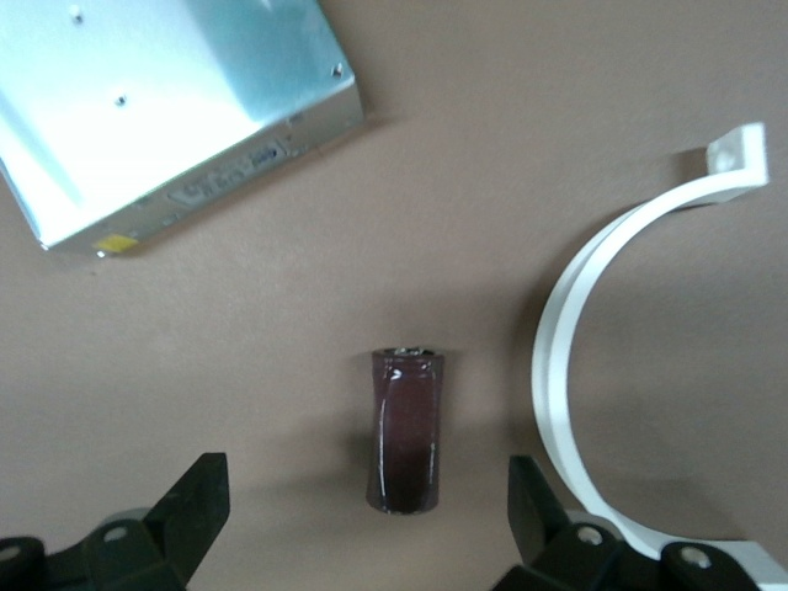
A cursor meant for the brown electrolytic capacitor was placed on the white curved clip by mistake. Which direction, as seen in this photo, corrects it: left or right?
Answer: left
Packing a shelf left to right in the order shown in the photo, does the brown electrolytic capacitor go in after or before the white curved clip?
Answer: before
